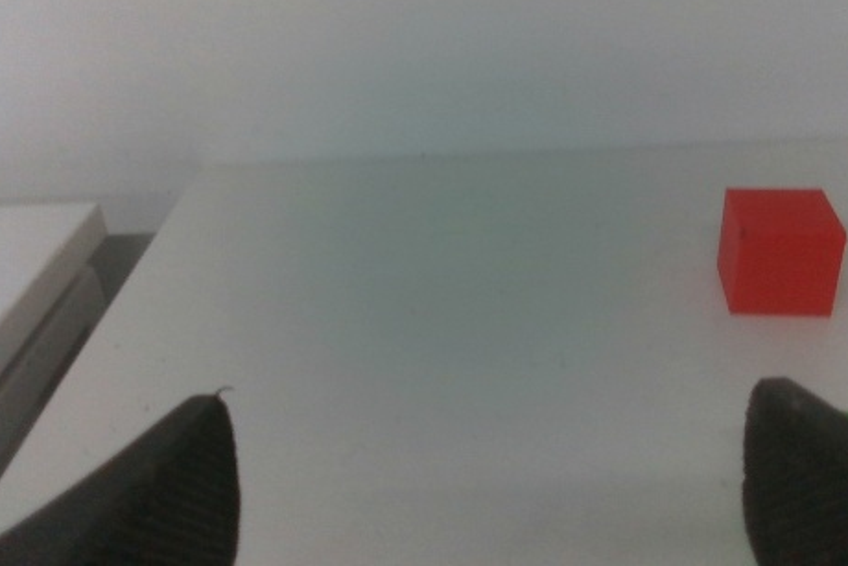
- Estimate how far from the lens the red cube seen at [784, 236] is. I need it in cm.
- 42.8cm
- Relative to my fingertips, how far to the side is the red cube seen at [784, 236] in cm?
- Right 16.1cm
